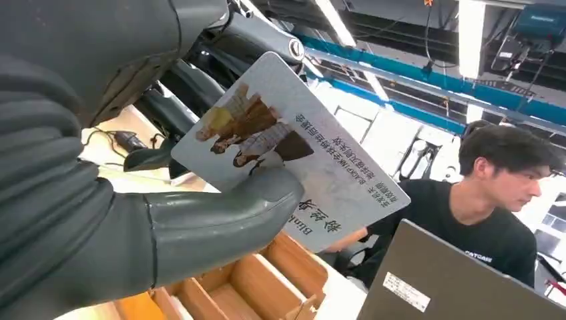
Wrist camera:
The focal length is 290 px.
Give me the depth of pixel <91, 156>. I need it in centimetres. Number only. 66.8
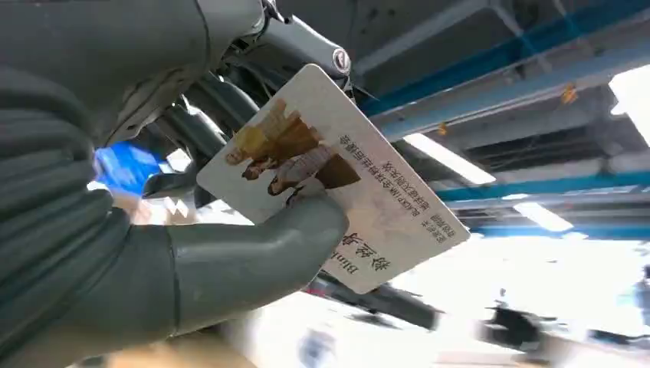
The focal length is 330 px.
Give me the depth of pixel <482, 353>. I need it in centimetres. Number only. 40.5
